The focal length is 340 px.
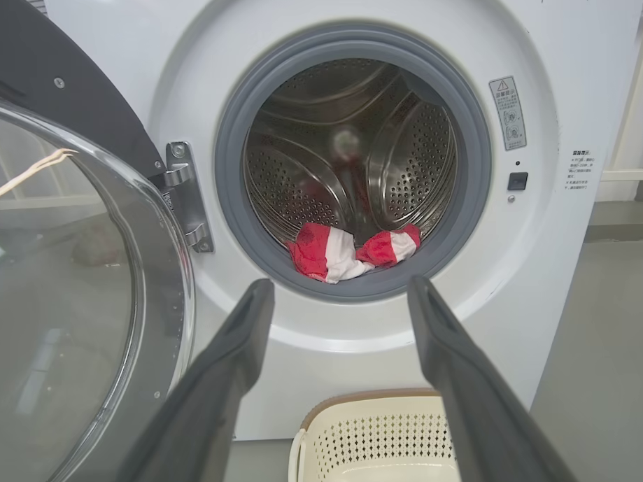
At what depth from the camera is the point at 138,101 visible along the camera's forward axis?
1.243 feet

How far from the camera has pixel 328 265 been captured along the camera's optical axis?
52.2 centimetres

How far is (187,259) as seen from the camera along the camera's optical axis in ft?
0.949

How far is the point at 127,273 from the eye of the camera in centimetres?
32.3

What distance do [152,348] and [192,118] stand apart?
0.255m

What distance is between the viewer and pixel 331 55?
1.207 ft

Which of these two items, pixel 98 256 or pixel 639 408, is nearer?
pixel 98 256

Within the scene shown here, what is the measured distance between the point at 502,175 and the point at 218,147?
34.4cm

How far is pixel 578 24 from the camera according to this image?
330 mm

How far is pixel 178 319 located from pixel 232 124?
22.7 cm

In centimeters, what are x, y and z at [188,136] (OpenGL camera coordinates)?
(-15.5, 12.2, -41.0)

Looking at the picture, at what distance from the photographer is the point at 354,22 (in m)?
0.357

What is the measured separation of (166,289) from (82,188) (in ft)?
0.340

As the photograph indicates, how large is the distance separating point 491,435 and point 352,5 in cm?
40.0

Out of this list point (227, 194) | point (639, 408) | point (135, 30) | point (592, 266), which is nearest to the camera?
point (135, 30)

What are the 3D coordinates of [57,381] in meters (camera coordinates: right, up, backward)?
(-0.219, -0.116, -0.279)

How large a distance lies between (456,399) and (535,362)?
0.565 metres

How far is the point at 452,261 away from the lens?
465mm

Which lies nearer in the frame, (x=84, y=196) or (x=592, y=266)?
(x=84, y=196)

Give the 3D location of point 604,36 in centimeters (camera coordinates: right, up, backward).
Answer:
(29.0, 21.2, -33.2)

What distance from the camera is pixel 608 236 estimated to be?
1269 mm

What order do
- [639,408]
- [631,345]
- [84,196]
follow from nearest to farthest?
[84,196] < [639,408] < [631,345]

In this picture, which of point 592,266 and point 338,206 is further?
point 592,266
